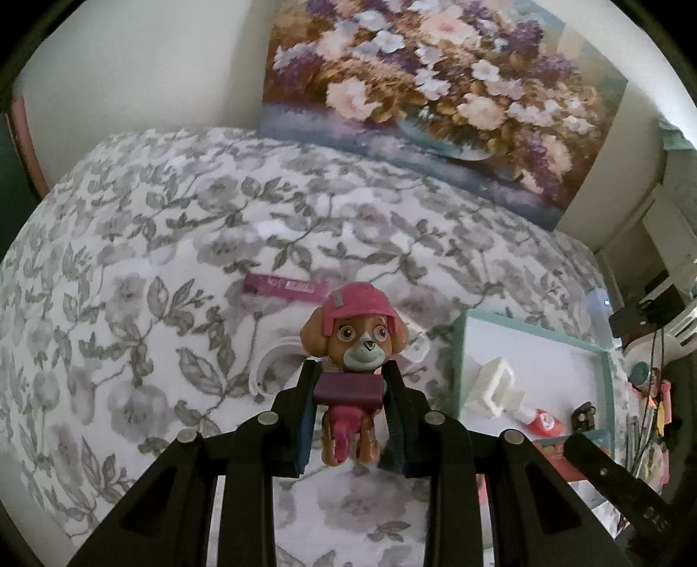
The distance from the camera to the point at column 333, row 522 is 15.9cm.
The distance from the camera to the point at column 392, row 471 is 18.6cm.
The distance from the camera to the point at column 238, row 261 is 26.3cm.
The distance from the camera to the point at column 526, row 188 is 37.0cm.
